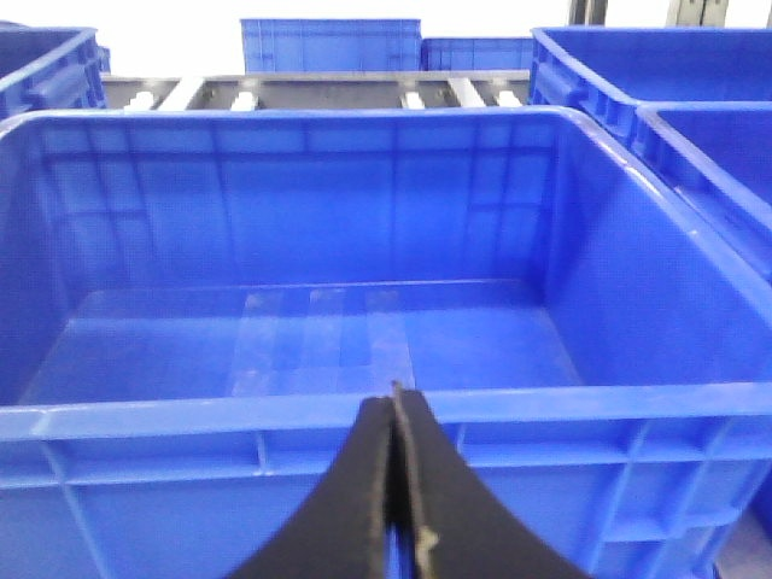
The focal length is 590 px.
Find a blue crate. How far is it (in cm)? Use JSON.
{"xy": [221, 276], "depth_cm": 48.3}
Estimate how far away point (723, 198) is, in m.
0.328
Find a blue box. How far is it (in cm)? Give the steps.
Pixel: (278, 45)
Edges: (244, 45), (420, 45)
Size in pixels = 420 - 244 = 176 px
Physical size ≈ 31.9 cm
Depth = focal length × physical size / size in pixels = 590 × 31.9 / 176 = 106.9 cm
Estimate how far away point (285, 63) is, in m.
1.085
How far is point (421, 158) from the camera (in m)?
0.439
